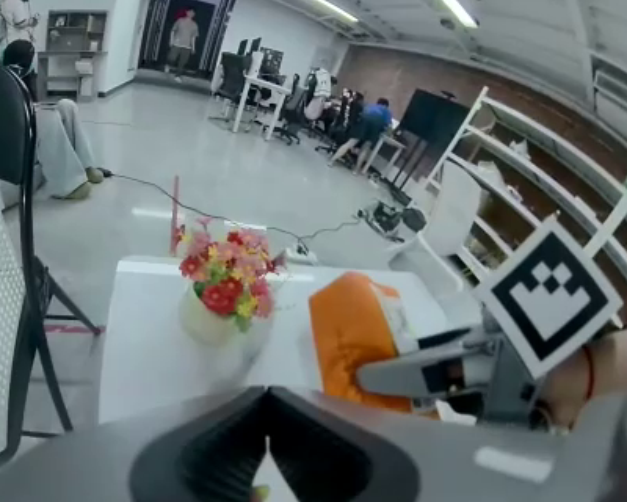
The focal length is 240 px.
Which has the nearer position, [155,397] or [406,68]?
[155,397]

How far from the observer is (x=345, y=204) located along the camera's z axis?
2483mm

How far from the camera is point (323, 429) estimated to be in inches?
2.61

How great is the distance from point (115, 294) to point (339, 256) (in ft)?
4.657

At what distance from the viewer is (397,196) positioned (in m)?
3.779

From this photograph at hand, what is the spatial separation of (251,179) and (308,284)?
63.49 inches

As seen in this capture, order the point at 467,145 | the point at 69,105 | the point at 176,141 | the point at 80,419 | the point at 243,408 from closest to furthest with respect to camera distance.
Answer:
the point at 243,408, the point at 80,419, the point at 69,105, the point at 176,141, the point at 467,145

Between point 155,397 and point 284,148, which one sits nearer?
point 155,397

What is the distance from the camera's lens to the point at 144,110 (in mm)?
2339

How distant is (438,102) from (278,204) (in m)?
3.214

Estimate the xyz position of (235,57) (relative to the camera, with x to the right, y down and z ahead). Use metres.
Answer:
(-0.857, -2.491, 2.447)

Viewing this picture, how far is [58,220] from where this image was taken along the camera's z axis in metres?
0.742

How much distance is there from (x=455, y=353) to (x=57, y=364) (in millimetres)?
945

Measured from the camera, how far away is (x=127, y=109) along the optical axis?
219.3cm

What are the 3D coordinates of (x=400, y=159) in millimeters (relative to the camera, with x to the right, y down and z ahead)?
(1546, -1595, 4048)

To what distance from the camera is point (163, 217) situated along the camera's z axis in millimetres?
1125

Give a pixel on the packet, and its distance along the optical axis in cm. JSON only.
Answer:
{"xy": [358, 338], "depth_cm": 20.2}

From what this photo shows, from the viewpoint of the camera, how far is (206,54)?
4.188m
